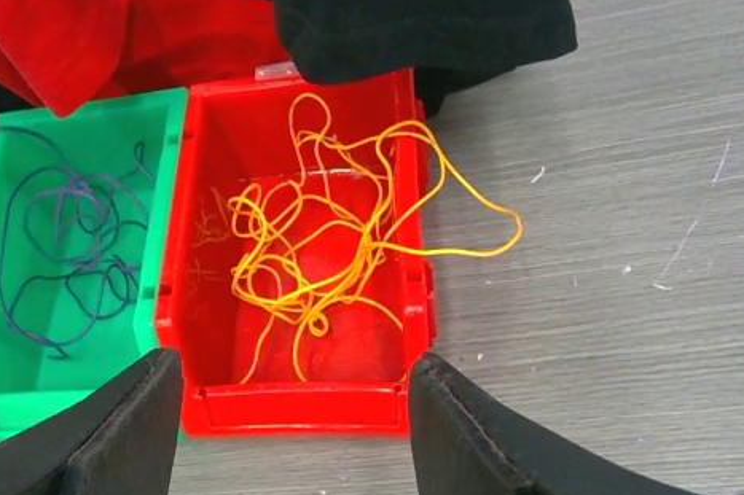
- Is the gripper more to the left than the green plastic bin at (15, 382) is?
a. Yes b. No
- b
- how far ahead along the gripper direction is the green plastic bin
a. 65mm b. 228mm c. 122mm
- c
